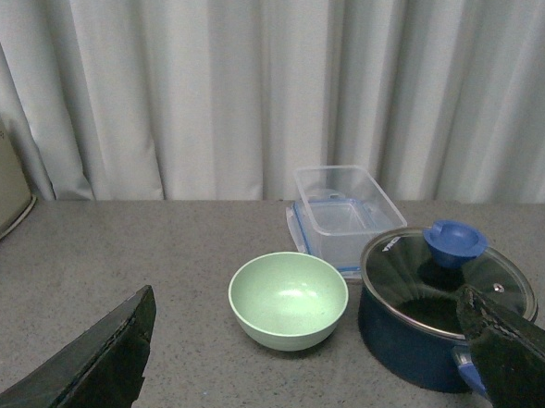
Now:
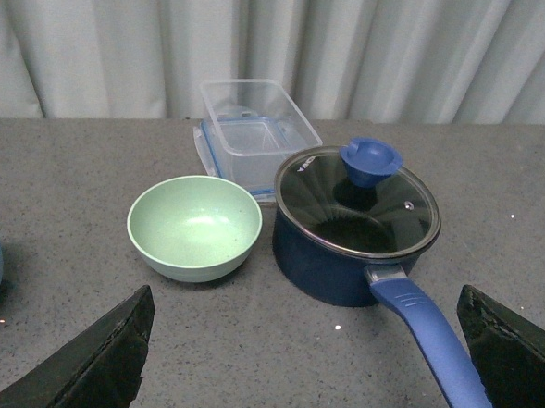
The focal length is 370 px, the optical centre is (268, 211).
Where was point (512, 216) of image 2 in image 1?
out of view
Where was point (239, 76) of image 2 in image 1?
[328, 163]
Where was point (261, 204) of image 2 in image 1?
[347, 280]
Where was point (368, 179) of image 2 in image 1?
[453, 260]
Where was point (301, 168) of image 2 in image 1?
[386, 248]
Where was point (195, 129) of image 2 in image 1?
[288, 209]
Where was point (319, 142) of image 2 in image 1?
[404, 223]
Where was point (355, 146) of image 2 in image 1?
[438, 228]
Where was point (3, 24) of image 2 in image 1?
[145, 130]
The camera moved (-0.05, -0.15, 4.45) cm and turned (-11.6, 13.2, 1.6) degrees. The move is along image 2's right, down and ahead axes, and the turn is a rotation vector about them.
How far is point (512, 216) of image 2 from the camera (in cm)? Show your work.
In image 1: out of view, so can't triangulate
Estimated depth ≈ 53.6 cm
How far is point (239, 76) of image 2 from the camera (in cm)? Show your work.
In image 1: (328, 163)
Lens distortion: small
Corrected for the turn = (328, 163) rotated by (11.6, -13.2, -1.6) degrees = (240, 84)
Disparity in y = 84 − 76 = 8 px, too small to triangulate
Estimated depth ≈ 62.1 cm
